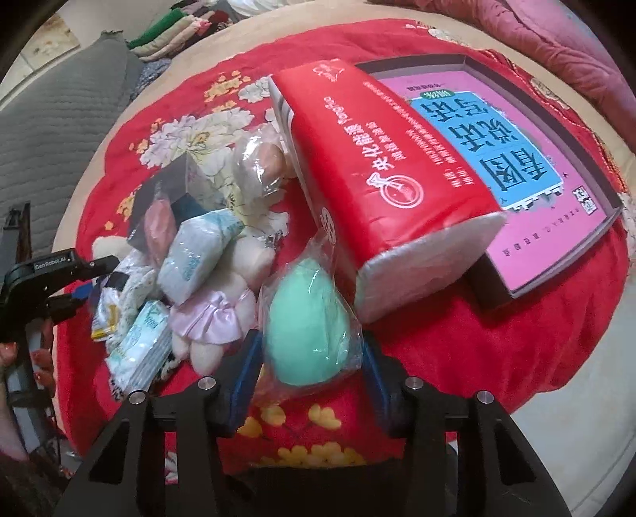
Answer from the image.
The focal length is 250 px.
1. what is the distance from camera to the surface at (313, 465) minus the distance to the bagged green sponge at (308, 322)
23 mm.
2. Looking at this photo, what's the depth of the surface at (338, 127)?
102 mm.
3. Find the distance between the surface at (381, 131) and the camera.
96 mm.
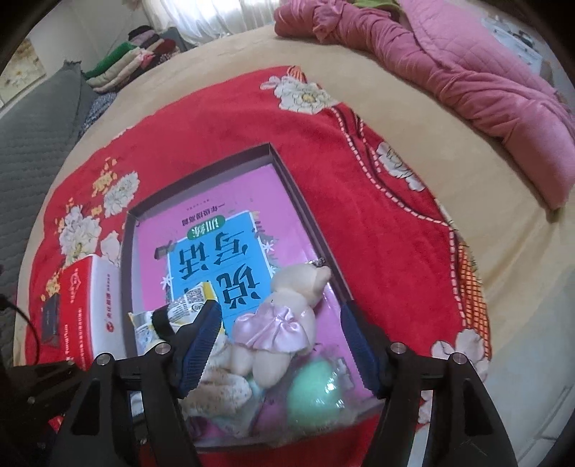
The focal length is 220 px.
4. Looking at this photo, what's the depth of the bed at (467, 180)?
220 mm.
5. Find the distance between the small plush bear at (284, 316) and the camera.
144 mm.
